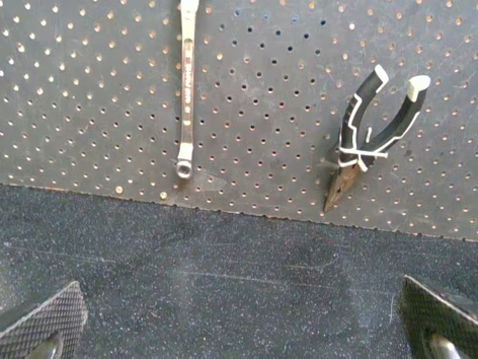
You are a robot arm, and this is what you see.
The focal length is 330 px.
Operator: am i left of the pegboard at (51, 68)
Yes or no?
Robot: no
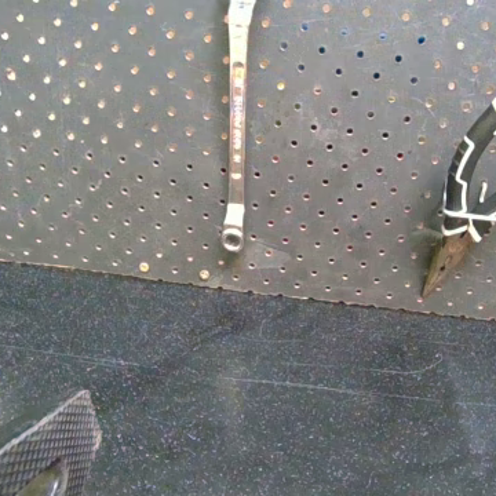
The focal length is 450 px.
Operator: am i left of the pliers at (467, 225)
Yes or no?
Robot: yes
